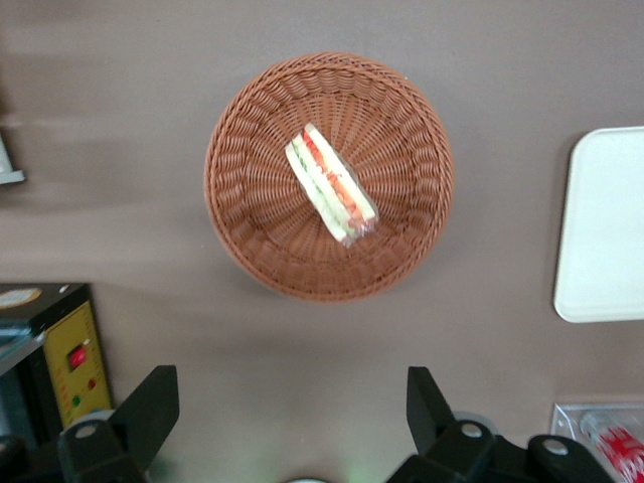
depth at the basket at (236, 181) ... 49.2 cm
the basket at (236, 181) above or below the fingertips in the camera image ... Above
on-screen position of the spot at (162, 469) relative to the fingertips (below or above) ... Below
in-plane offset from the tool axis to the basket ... Left: 9.7 cm / up: 7.8 cm
